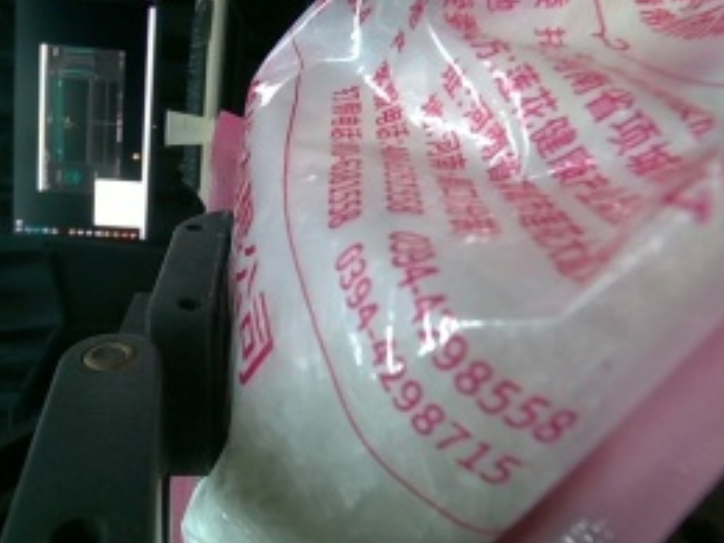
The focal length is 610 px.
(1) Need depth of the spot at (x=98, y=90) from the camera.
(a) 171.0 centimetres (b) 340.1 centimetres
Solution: a
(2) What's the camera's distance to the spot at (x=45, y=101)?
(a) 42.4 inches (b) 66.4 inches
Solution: b
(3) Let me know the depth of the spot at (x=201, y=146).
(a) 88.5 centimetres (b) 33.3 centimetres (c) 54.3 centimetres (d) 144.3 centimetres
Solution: d
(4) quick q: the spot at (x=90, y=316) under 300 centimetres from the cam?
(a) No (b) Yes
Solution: b
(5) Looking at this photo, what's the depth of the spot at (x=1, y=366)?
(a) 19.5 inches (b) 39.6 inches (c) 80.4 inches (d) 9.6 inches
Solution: c
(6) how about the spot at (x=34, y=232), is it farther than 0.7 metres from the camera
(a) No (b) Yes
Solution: b
